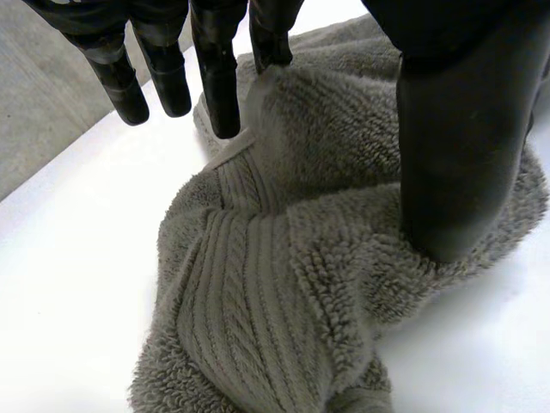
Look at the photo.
Q1. Give an estimate of the distance between the point at (70, 193) and the point at (115, 381). Use inches. Format: JSON
A1. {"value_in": 12.4}

Q2. What's the distance to the point at (85, 325) from the camera position, in inches? Format: JSON
A2. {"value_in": 10.1}

Q3. For this image, determine the depth of the point at (51, 29). Use inches. Format: JSON
A3. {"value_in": 21.8}

Q4. depth check: the point at (139, 228) vs the point at (70, 193), which is farther
Format: JSON
A4. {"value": "point at (70, 193)"}

Q5. How far does the camera sit from the point at (9, 264), in inches? Format: JSON
A5. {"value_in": 14.8}

